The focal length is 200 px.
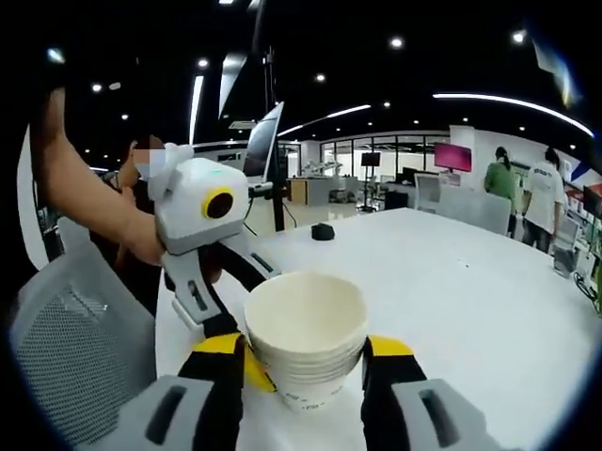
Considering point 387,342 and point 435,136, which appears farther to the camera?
point 435,136

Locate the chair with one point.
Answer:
(75, 329)

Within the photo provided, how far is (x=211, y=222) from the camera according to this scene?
0.479ft

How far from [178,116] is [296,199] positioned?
367.0cm

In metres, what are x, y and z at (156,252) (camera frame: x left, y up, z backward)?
(0.139, -0.011, -0.153)

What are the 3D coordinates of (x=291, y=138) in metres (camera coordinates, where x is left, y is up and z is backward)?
(0.327, 3.073, -5.376)

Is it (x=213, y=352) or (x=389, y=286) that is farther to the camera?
(x=389, y=286)

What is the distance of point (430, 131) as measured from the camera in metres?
3.77

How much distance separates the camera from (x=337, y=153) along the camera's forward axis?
5414 millimetres

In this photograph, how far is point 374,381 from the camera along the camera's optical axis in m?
0.06

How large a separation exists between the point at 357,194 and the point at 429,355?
511.0cm

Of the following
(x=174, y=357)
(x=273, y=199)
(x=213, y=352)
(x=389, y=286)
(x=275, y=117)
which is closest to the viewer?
(x=213, y=352)

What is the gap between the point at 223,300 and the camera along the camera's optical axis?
29.6 centimetres

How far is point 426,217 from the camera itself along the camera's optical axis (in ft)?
2.77

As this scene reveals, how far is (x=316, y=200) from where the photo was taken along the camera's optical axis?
4882 millimetres

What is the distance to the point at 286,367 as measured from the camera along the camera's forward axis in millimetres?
81

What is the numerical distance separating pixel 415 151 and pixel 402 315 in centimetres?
546.2
